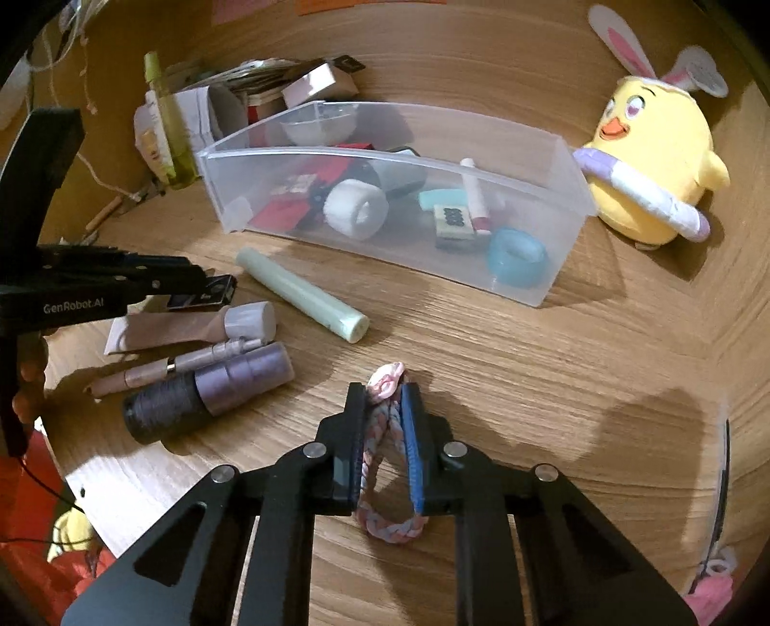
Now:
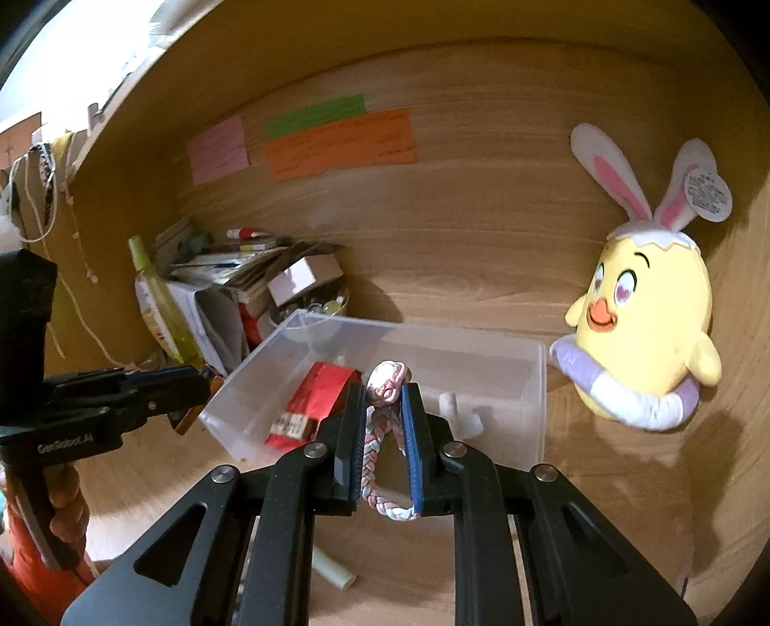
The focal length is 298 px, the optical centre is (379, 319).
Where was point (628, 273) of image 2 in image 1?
[637, 98]
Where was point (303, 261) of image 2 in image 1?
[324, 65]
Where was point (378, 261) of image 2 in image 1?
[395, 81]
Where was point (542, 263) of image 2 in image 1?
[555, 104]
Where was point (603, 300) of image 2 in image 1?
[615, 118]
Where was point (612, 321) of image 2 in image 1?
[625, 130]
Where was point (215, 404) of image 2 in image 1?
[217, 151]
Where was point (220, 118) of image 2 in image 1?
out of view
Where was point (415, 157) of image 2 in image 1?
[445, 0]
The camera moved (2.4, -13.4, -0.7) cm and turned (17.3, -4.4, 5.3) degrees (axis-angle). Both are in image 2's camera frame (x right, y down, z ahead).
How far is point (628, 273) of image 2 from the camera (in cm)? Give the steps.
In image 1: (637, 98)
Lens distortion: too large to triangulate
Estimated depth ≈ 16.9 cm
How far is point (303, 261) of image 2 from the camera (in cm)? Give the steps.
In image 1: (324, 65)
Lens distortion: too large to triangulate
Estimated depth ≈ 33.9 cm
